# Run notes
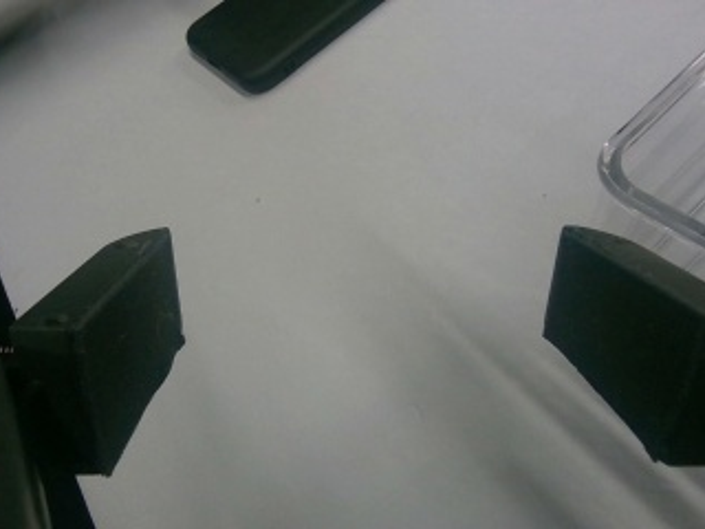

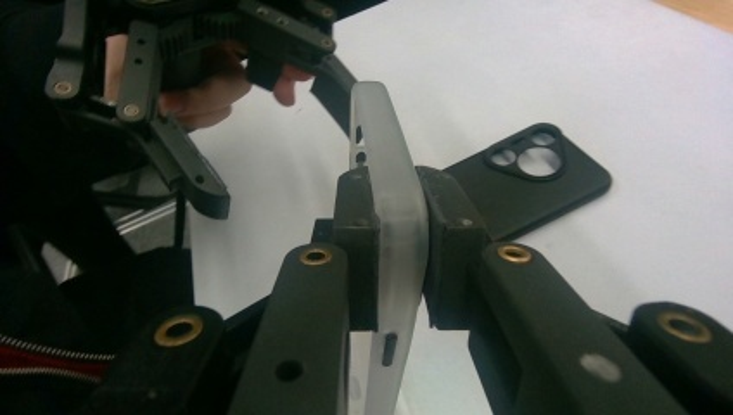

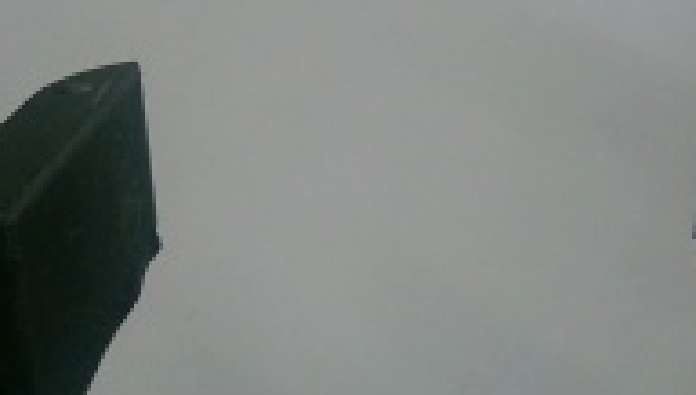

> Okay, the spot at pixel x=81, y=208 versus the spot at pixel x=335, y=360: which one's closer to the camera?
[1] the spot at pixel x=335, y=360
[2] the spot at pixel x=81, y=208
[2]
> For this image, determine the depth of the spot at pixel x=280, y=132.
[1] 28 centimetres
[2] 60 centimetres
[1]
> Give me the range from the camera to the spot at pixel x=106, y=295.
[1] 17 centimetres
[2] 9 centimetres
[2]
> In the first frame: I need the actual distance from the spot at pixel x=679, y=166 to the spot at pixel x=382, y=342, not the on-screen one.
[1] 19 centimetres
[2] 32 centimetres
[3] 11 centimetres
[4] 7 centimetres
[3]
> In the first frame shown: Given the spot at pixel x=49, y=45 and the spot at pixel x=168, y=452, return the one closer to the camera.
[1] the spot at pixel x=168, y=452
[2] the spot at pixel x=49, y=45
[1]
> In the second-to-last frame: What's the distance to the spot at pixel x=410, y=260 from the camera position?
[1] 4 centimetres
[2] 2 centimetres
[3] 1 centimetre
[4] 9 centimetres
[4]
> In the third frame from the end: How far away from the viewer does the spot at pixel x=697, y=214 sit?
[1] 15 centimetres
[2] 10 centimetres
[1]
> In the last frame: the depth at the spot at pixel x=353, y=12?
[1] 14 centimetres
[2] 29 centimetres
[2]
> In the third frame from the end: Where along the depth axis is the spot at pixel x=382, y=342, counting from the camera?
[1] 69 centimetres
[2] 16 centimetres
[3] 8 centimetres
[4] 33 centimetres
[2]
